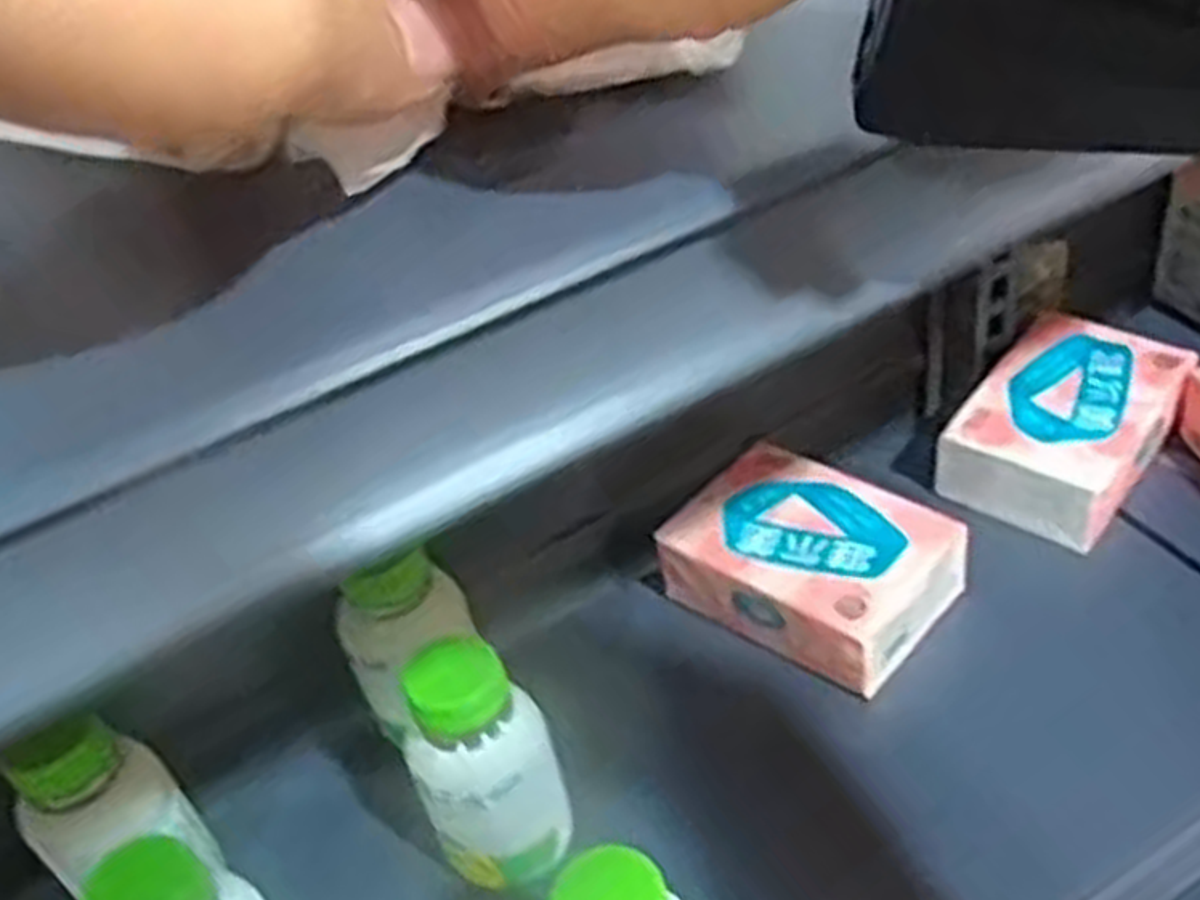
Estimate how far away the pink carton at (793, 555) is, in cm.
66.5
